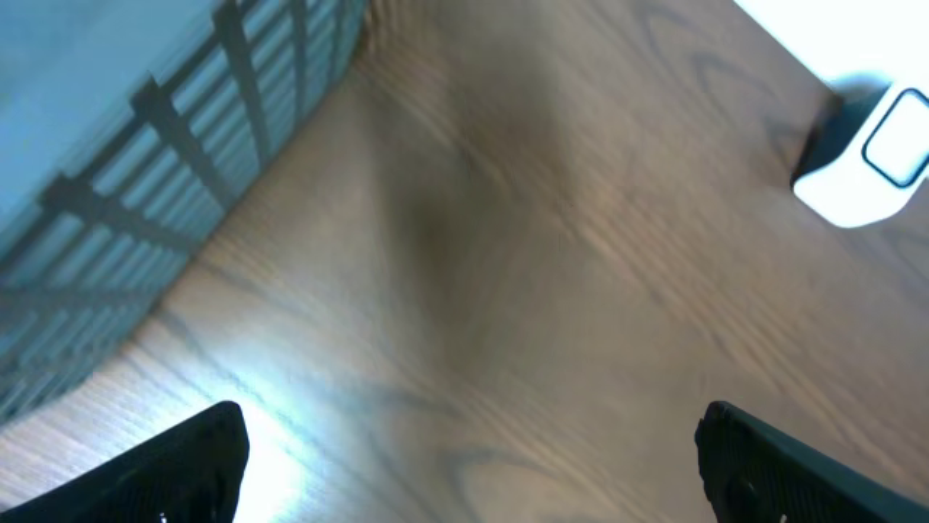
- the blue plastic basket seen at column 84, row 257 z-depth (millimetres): 181
